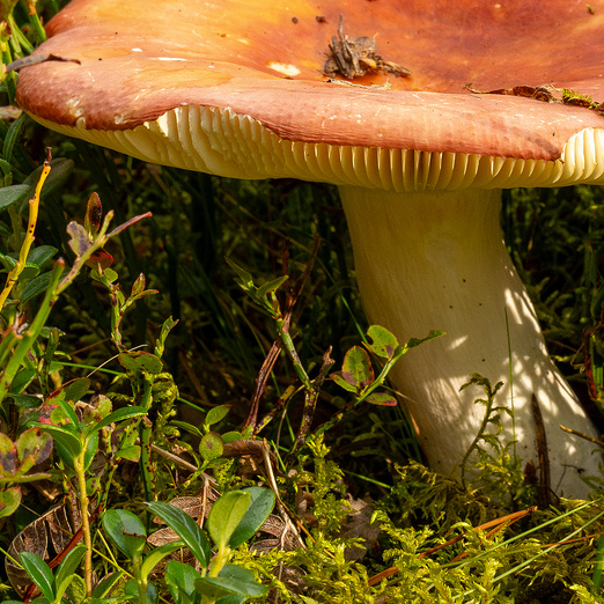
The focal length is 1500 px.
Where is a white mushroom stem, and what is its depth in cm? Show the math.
Location: (476, 323)
Edges: (384, 192), (565, 494)
Apparent span = √((565 − 384)² + (494 − 192)²) = 352 px
True span ≈ 5.6 cm
Depth = focal length × true span / apparent span = 1500 × 5.6 / 352 = 23.9 cm
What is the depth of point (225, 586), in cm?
16.9
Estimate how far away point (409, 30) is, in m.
0.249
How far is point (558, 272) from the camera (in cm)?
28.1
